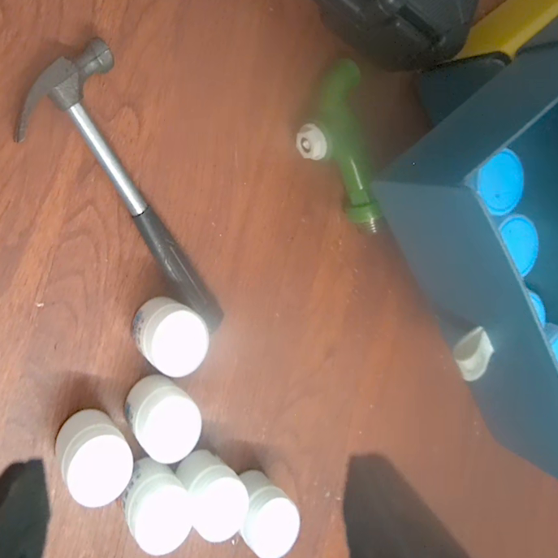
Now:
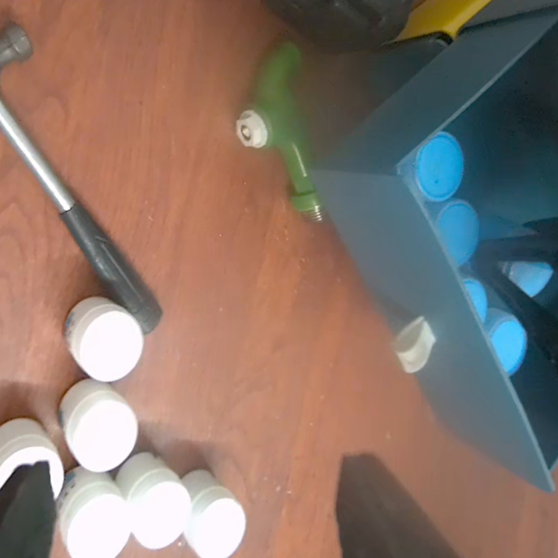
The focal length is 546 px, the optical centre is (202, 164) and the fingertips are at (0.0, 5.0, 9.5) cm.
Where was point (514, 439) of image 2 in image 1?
out of view
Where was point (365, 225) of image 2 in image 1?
[426, 236]
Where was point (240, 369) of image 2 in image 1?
[294, 373]
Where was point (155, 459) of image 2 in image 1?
[213, 456]
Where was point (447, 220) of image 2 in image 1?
[509, 233]
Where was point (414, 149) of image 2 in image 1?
[481, 163]
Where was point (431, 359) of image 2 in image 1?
[490, 368]
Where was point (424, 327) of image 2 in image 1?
[483, 337]
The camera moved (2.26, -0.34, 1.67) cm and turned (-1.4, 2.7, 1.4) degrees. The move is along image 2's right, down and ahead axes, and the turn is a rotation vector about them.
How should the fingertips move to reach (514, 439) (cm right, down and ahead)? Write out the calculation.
In image 1: out of view, so can't triangulate
Depth by eye ≈ 27.4 cm
Right of the camera ≈ 15.7 cm
Down from the camera ≈ 12.9 cm
Offset = (right, down, depth) - fingertips = (15.7, 12.9, 27.4) - (0.0, 5.0, 9.5) = (15.7, 7.9, 17.9) cm
Between the fingers? no
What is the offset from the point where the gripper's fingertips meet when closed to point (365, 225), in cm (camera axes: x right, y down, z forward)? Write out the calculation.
In image 1: (426, 236)
Lens distortion: small
Without the rotation = (426, 236) rotated by (1.4, -2.7, -1.4) degrees = (397, 216)
Parallax in x = 397 - 365 = 32 px
Pixels from centre = 397 - 202 = 195 px
Depth = (focal length · move right - pixels from centre · move ahead) / parallax = (546 · 2.26 - 195 · 1.67) / 32 = (1233.96 - 325.65) / 32 = 908.31 / 32 = 28.4 cm
Right of the camera ≈ 8.5 cm
Down from the camera ≈ 2.9 cm
Offset = (right, down, depth) - fingertips = (8.5, 2.9, 28.4) - (0.0, 5.0, 9.5) = (8.5, -2.1, 18.9) cm
Between the fingers? no
